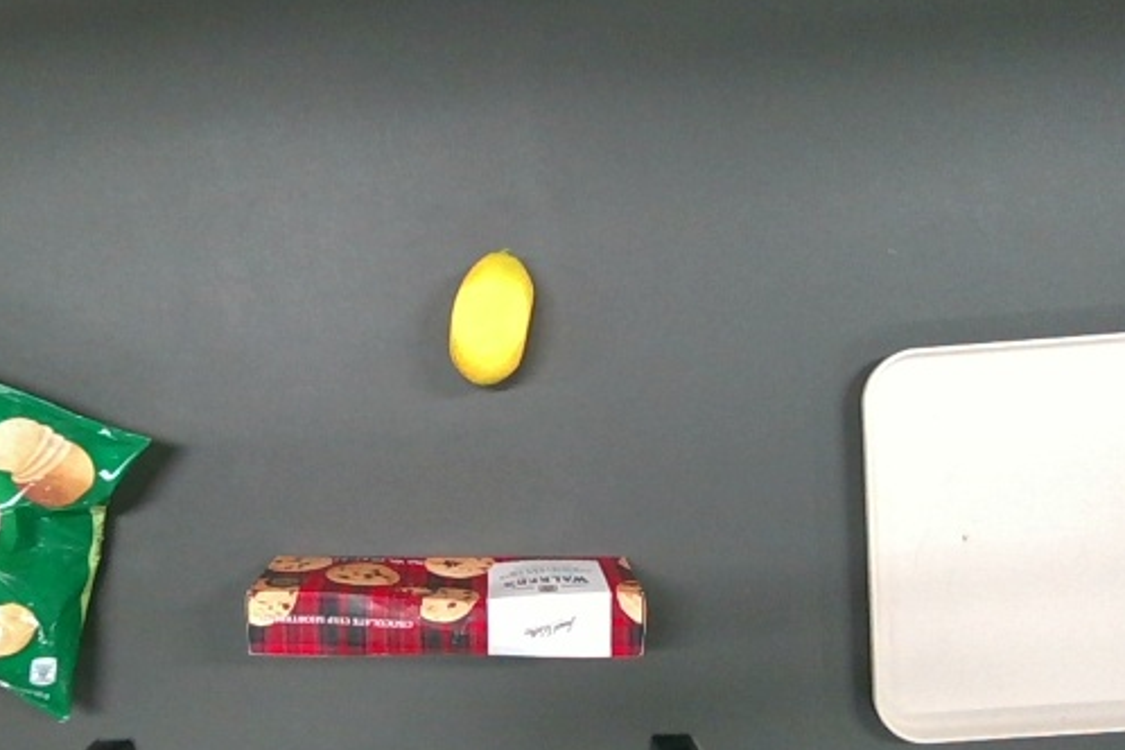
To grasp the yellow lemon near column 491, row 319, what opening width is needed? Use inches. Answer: 2.0
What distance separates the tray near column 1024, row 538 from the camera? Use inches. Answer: 22.8
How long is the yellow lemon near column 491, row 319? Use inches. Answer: 3.3
